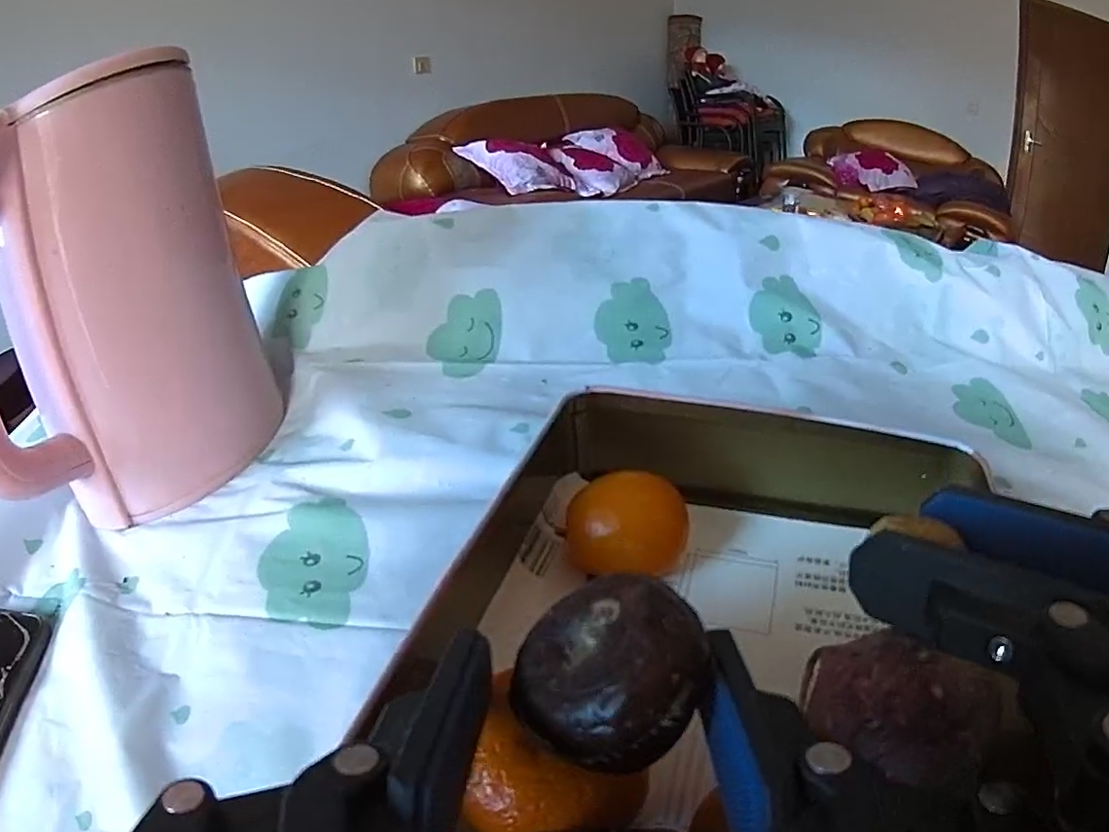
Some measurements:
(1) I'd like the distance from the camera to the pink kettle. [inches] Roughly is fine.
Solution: 8 inches
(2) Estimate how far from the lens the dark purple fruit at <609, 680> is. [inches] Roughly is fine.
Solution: 4 inches
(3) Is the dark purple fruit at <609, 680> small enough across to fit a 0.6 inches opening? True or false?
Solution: false
